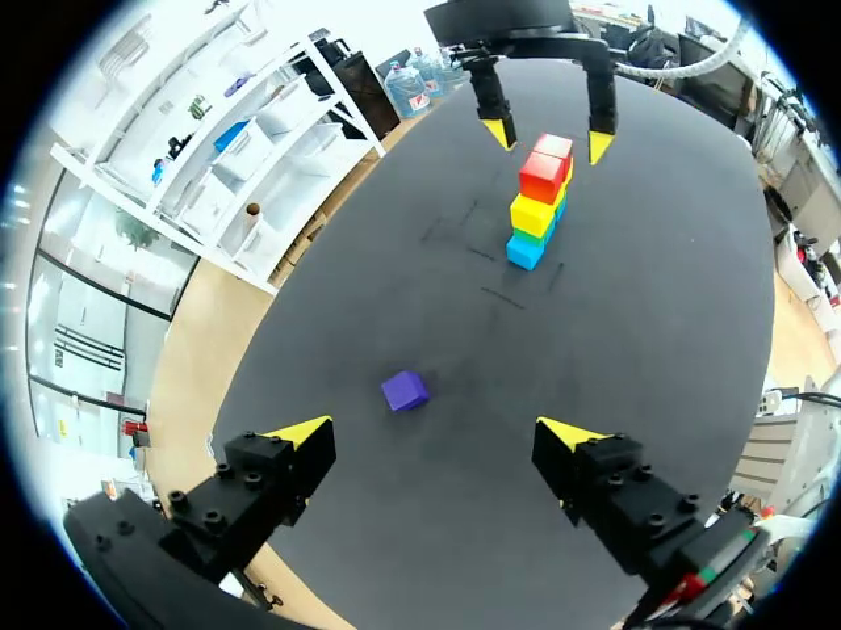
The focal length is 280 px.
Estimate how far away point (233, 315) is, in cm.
161.7
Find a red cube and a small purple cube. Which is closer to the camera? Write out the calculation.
Red cube: at (542, 173), depth: about 17.8 cm
Small purple cube: at (404, 390), depth: about 25.6 cm
Compare the depths: 17.8 < 25.6
Answer: red cube
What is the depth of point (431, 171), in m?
0.376
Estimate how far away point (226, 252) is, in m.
1.221
